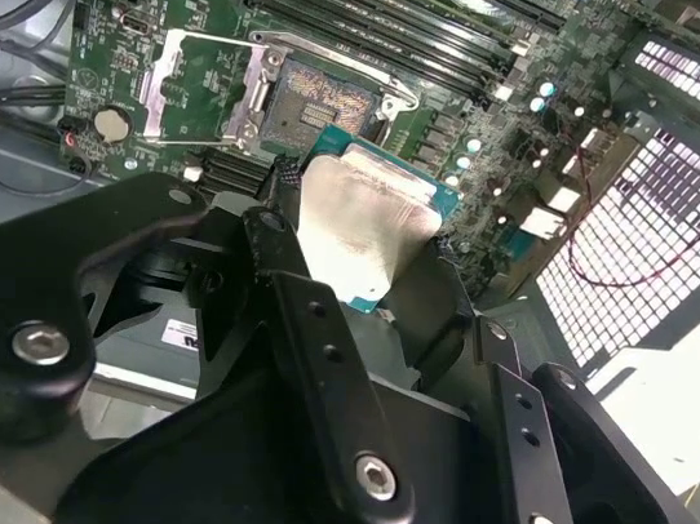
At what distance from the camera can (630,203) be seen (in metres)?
0.28

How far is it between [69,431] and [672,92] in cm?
28.0

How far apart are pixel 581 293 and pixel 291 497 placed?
26.4 cm

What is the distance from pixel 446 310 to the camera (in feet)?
0.43

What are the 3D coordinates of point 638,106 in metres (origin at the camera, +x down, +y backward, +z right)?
(-0.087, -0.289, 0.160)

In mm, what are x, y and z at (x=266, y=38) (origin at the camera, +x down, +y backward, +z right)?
(-122, -274, -45)

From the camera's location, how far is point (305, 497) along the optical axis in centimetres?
6.3

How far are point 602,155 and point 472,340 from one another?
0.24 meters

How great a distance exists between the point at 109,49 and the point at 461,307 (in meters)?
0.26

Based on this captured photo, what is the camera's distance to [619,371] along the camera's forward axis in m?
0.24

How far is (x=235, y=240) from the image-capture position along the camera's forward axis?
109 mm

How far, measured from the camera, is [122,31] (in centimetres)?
27.1

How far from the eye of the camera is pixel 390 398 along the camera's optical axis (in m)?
0.09

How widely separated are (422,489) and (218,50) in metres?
0.27

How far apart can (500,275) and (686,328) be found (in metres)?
0.13

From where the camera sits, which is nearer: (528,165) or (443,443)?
(443,443)

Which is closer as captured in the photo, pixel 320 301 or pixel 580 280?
pixel 320 301

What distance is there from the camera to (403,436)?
8.0 cm

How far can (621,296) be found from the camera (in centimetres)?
26.1

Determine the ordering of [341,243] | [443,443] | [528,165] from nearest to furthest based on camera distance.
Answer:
[443,443]
[341,243]
[528,165]

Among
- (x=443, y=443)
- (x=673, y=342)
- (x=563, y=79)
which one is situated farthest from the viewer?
(x=563, y=79)

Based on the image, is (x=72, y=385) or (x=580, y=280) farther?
(x=580, y=280)

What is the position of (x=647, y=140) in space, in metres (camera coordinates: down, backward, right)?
(-0.065, -0.278, 0.158)
